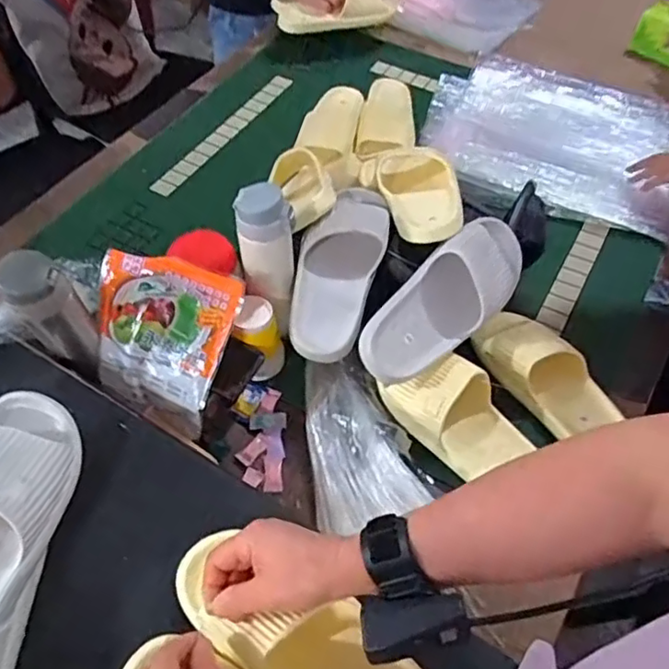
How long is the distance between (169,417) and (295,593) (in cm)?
35.4

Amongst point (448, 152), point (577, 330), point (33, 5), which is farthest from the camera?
point (33, 5)

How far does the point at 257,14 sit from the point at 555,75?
61.7cm

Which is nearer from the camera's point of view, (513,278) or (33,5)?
(513,278)

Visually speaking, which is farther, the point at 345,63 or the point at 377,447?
the point at 345,63

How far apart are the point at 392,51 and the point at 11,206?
36.86 inches

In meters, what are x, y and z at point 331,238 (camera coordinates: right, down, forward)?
(-0.004, -0.120, 0.766)

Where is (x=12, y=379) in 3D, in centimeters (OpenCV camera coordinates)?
(-38.4, 5.4, 71.7)

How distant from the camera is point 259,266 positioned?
29.03 inches

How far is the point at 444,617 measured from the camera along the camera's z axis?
0.393m

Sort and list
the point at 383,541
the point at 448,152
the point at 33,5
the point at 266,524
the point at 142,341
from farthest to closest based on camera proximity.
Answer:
the point at 33,5
the point at 448,152
the point at 142,341
the point at 266,524
the point at 383,541

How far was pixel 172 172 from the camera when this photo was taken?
105.1 centimetres

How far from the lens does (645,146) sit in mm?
1113

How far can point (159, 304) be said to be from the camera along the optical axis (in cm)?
70.9

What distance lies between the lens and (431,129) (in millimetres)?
1118

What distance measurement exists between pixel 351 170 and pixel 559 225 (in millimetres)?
347

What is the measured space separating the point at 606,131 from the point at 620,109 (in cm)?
5.6

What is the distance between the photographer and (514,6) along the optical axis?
1.416 m

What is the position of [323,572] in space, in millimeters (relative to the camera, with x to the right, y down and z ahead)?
(-8, 172, 434)

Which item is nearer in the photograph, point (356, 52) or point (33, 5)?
point (356, 52)

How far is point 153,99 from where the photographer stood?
64.53 inches

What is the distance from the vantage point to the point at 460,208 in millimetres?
806

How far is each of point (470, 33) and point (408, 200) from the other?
71.1 centimetres
